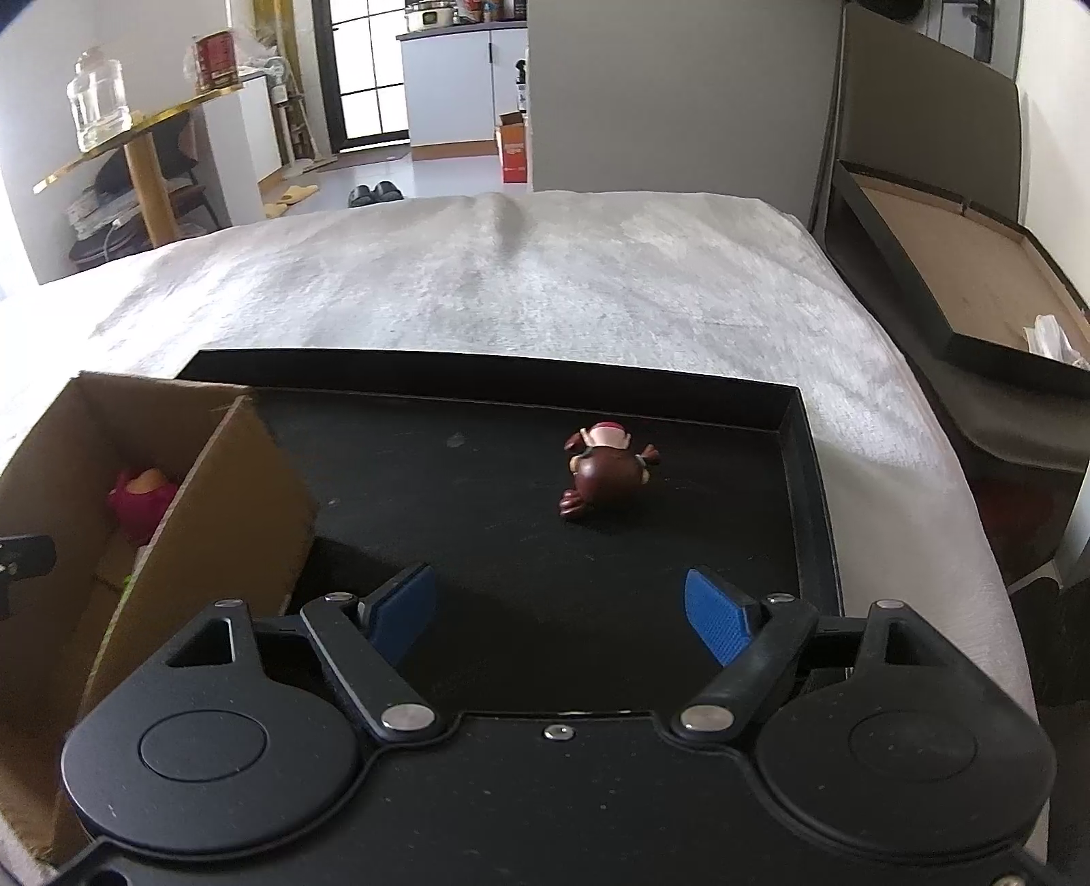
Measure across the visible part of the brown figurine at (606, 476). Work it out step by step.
Real span ≈ 3.9 cm
Edges: (590, 428), (616, 503)
Span in the image = sqrt((616 - 590)^2 + (503 - 428)^2) = 79 px
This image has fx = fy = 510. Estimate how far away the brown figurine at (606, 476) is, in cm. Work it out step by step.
Depth = focal length * real span / span in the image = 510 * 3.9 / 79 = 25.2 cm
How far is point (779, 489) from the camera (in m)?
0.253
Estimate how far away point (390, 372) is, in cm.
29.5
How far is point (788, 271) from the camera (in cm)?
41.9
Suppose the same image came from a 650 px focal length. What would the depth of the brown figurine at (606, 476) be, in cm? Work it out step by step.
Depth = focal length * real span / span in the image = 650 * 3.9 / 79 = 32.1 cm
